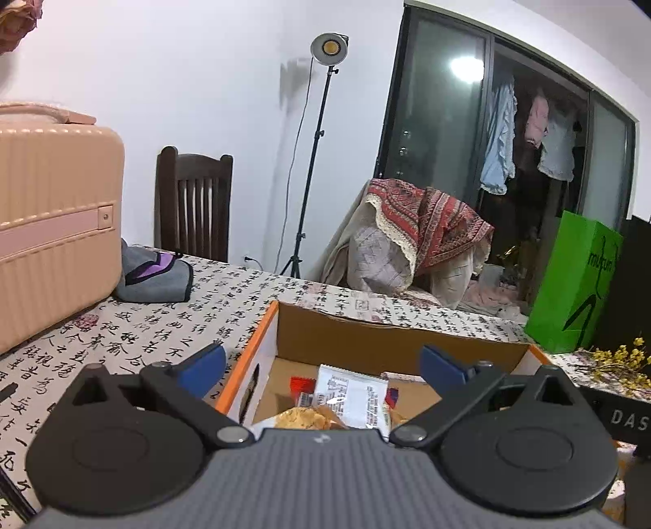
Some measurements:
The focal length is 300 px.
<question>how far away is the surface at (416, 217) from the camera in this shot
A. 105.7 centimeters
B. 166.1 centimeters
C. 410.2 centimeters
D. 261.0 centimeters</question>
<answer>A. 105.7 centimeters</answer>
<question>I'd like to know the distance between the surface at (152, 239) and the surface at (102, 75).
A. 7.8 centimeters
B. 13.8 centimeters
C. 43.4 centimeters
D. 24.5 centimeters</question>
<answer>C. 43.4 centimeters</answer>
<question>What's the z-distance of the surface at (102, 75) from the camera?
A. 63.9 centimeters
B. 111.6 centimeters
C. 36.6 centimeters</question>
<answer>C. 36.6 centimeters</answer>
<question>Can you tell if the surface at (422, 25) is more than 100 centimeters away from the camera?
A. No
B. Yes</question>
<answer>B. Yes</answer>
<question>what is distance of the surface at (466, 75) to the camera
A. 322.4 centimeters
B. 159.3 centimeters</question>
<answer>B. 159.3 centimeters</answer>
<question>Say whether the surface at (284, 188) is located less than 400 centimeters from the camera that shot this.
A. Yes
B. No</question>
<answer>A. Yes</answer>
